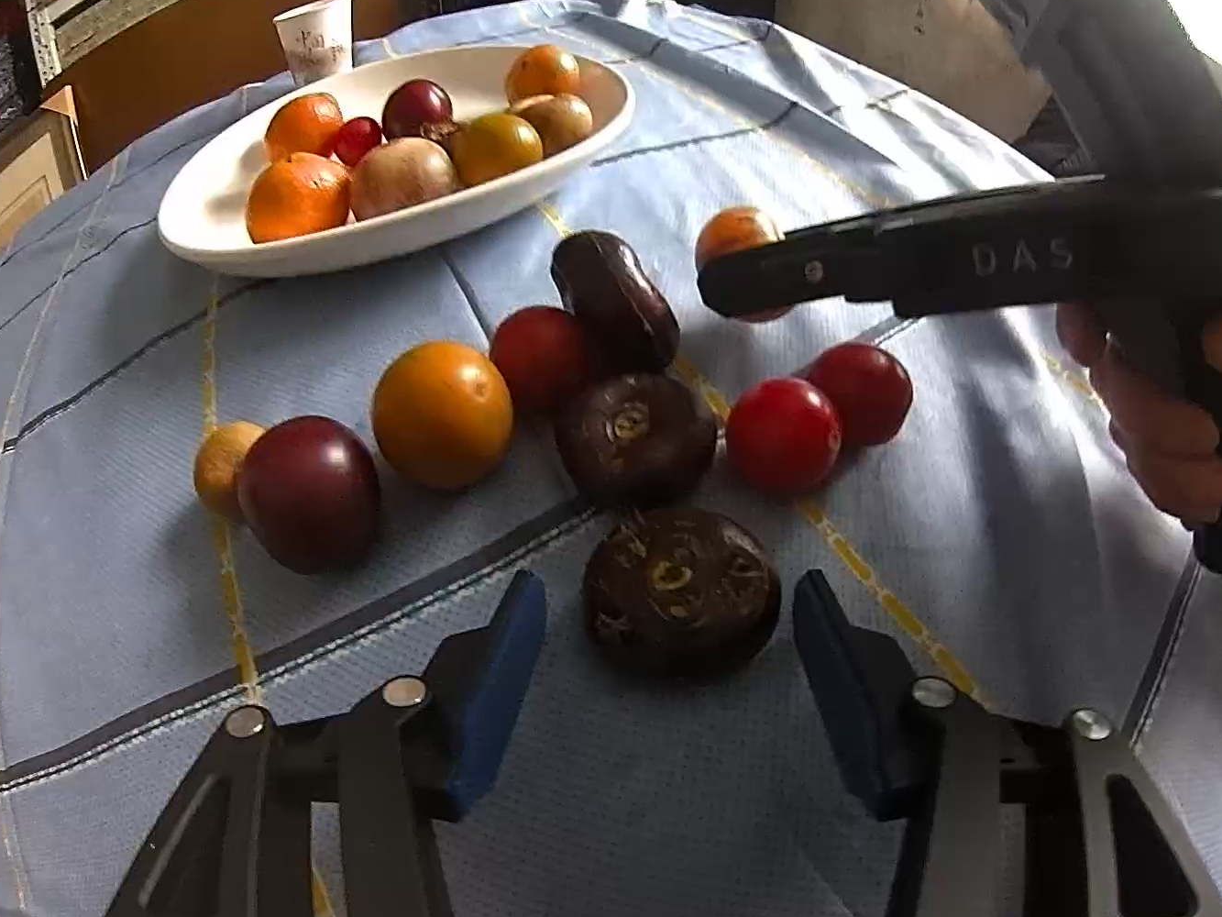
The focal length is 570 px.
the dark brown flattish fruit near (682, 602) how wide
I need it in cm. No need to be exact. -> 4 centimeters.
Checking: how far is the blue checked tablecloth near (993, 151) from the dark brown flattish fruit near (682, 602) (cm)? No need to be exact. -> 41 centimeters.
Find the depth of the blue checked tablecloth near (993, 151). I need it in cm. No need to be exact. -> 33 centimeters.
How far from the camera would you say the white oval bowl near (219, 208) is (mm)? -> 211 millimeters.
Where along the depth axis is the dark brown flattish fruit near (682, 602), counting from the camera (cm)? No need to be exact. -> 11 centimeters.
